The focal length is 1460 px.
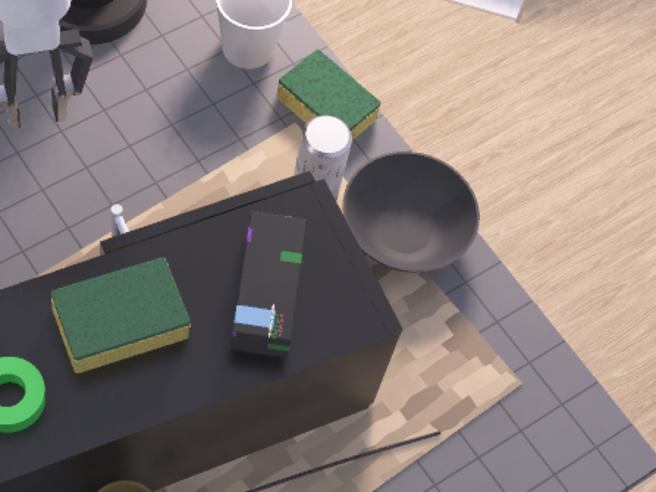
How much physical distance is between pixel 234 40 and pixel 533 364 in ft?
1.63

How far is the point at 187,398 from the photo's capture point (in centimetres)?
131.4

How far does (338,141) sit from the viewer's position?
1.52 m

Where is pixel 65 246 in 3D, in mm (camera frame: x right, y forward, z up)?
(-287, 1579, 0)

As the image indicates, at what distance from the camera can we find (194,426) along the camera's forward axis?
1.35 m

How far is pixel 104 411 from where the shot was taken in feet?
4.26

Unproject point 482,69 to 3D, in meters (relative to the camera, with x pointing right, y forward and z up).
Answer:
(0.295, 2.827, 0.338)

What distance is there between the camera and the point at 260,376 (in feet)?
4.38

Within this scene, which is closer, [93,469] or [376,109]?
[93,469]

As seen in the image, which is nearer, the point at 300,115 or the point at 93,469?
the point at 93,469

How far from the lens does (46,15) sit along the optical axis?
1.28 metres

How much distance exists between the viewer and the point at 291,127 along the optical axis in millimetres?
1686

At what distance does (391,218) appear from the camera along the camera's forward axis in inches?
64.54

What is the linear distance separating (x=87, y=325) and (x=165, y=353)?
8.0cm

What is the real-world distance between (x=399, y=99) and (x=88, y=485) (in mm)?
1542

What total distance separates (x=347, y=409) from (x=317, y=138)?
281mm
